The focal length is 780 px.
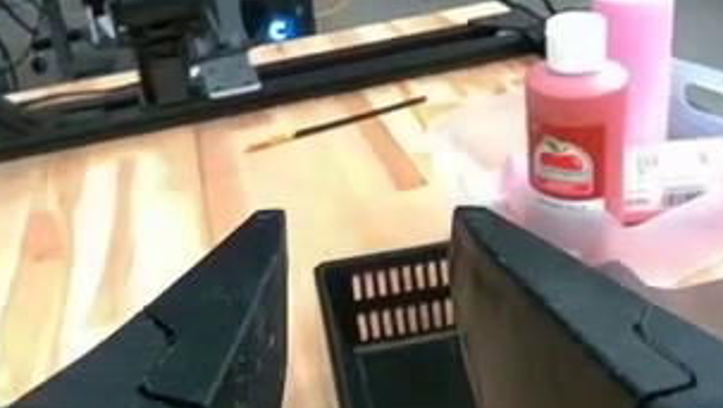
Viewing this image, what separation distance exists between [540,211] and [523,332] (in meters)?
0.332

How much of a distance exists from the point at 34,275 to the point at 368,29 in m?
0.487

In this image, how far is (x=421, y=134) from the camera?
0.661m

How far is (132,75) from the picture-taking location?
31.89 inches

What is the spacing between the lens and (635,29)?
1.592 feet

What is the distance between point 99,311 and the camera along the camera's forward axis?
19.50 inches

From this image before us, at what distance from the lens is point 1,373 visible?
0.452m

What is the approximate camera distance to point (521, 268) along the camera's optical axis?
87mm

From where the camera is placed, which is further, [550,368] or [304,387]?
[304,387]

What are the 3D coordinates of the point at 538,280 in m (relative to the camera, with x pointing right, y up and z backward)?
(0.018, -0.008, -0.084)

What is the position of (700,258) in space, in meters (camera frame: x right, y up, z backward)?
(0.193, -0.030, -0.464)

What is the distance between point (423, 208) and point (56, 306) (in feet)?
0.847

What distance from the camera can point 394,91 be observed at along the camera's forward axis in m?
0.745

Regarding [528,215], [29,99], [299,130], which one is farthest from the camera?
[29,99]

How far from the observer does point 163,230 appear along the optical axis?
0.572 meters

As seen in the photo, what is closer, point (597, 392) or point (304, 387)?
point (597, 392)

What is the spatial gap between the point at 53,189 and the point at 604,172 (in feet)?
1.497

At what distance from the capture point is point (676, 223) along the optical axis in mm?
435

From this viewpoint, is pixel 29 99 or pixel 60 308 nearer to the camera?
pixel 60 308

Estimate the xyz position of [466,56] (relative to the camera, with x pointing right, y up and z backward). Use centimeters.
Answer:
(10.4, 14.8, -77.5)

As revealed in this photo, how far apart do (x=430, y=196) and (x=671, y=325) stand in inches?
19.88

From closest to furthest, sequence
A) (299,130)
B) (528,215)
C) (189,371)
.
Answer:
(189,371), (528,215), (299,130)

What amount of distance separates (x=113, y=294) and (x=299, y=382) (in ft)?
0.510
